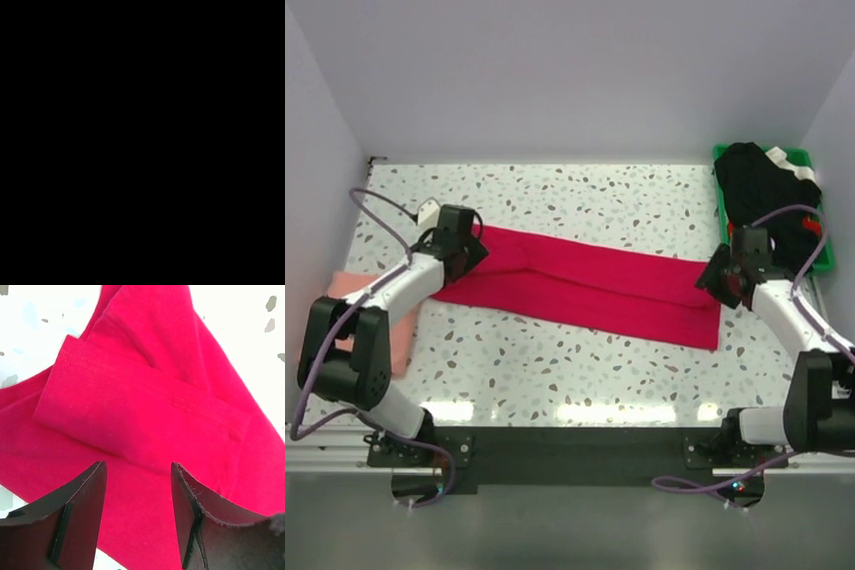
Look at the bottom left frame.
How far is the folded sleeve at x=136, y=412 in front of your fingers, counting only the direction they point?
About 63 millimeters.
